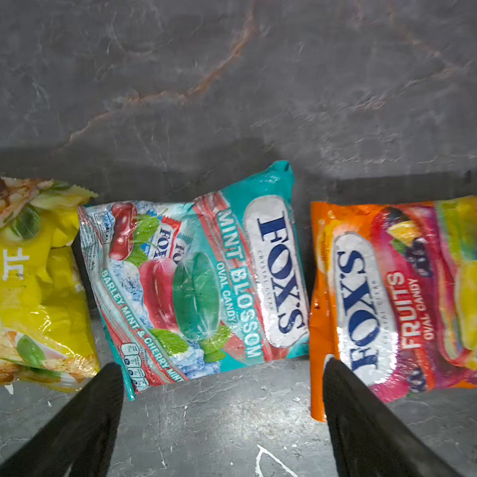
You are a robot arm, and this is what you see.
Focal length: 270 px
* **the bag at (196, 275) fingertip range:** 8 centimeters
